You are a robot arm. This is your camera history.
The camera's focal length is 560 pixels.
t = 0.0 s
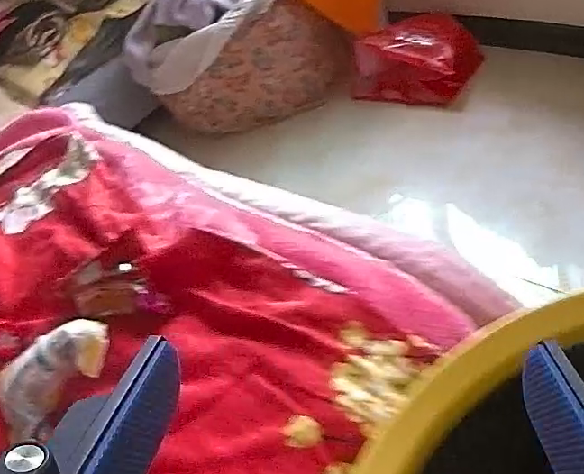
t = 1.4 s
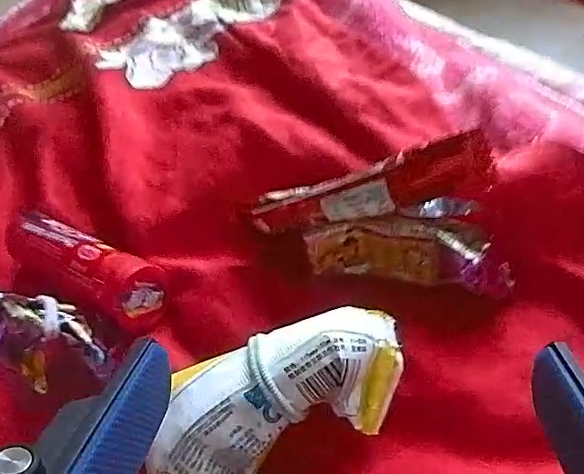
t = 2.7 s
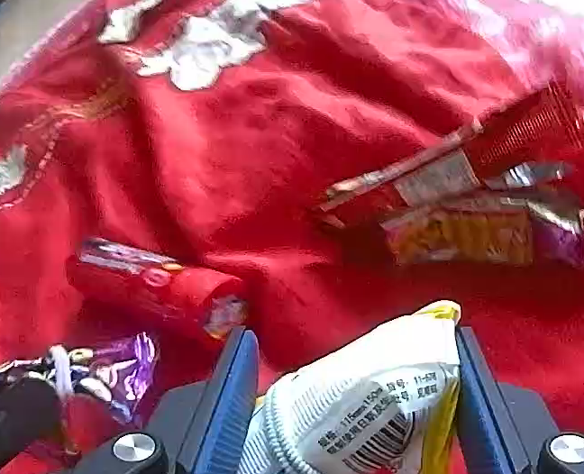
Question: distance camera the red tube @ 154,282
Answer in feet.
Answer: 0.7

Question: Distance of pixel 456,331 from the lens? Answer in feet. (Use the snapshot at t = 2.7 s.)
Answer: 0.4

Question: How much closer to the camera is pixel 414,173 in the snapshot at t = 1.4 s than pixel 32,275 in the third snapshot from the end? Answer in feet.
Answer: 0.9

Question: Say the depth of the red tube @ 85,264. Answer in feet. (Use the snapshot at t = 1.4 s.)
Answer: 0.7

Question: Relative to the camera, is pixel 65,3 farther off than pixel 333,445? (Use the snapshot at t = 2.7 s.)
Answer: yes

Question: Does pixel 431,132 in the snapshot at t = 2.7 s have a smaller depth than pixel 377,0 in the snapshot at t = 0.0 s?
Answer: yes

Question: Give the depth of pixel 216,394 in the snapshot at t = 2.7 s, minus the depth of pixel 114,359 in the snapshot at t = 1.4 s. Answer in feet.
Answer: -0.4

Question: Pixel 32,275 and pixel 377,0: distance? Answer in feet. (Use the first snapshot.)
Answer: 4.4

